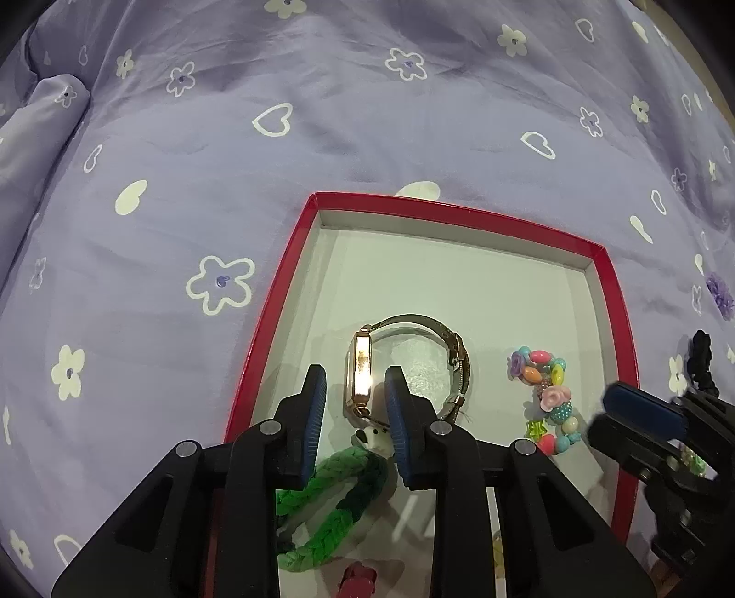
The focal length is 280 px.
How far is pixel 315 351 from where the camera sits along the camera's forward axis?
0.14 m

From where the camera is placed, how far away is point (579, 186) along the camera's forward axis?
0.18m

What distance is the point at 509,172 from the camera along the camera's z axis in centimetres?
18.5

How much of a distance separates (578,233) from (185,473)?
26.9 cm

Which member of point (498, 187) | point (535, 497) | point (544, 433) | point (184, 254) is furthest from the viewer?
point (498, 187)

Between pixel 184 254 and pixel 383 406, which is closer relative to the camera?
pixel 383 406

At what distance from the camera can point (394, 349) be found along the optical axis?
14.3 centimetres

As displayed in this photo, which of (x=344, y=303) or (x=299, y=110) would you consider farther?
(x=299, y=110)

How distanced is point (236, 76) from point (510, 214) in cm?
27.9

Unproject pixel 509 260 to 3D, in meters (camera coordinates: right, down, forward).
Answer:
(0.102, -0.028, 0.167)

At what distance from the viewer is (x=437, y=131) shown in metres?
0.20

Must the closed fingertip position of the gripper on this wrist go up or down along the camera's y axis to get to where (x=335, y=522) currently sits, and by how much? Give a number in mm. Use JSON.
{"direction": "down", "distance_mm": 59}

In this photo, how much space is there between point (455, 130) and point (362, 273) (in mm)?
154

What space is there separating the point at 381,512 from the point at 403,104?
28.4 centimetres

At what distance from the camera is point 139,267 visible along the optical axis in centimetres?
15.3

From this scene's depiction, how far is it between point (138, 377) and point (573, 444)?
0.25 m

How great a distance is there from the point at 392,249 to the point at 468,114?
16.0cm

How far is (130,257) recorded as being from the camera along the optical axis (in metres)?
0.16

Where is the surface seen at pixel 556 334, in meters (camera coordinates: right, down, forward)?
(0.125, 0.019, 0.143)

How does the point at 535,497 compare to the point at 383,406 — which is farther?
the point at 383,406

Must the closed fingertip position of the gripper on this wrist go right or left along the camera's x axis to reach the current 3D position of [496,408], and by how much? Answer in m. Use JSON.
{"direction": "right", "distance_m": 0.074}

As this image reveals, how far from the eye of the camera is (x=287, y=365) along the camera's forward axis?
13.9 cm

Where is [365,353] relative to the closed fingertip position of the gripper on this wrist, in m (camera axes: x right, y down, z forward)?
(0.005, -0.012, -0.005)

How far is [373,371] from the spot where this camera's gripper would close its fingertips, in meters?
0.01

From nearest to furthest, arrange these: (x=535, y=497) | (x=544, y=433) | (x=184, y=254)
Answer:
(x=535, y=497), (x=544, y=433), (x=184, y=254)

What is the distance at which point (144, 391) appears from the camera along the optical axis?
12.2 centimetres

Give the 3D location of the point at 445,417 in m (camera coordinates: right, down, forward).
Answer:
(0.042, 0.053, 0.120)
